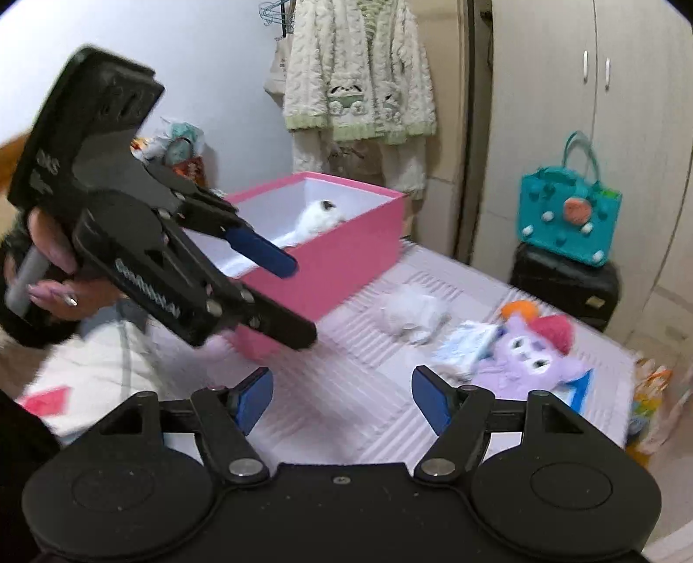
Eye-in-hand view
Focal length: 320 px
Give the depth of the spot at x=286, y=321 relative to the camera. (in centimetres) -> I'd say 16.3 centimetres.
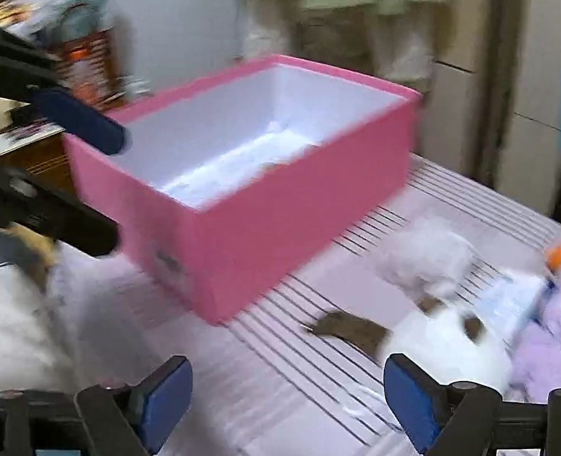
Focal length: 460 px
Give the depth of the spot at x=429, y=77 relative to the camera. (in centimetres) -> I'd say 131.8 centimetres.
